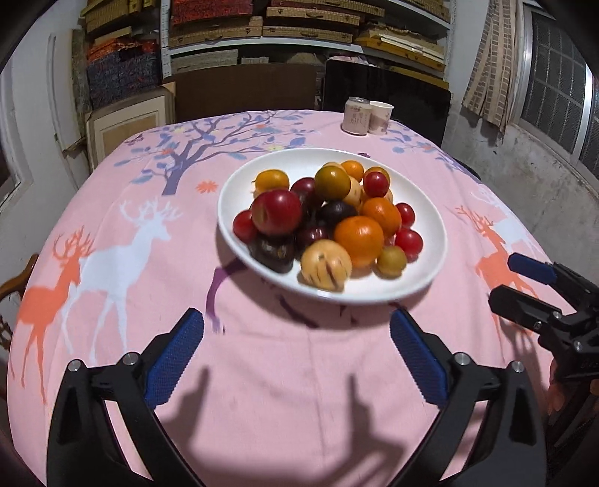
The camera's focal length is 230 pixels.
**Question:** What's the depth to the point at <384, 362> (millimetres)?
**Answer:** 155

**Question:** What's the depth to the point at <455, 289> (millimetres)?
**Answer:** 202

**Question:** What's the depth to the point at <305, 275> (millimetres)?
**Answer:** 174

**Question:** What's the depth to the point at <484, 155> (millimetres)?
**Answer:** 1098

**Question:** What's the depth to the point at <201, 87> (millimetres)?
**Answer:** 985

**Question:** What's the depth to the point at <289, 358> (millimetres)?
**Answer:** 157

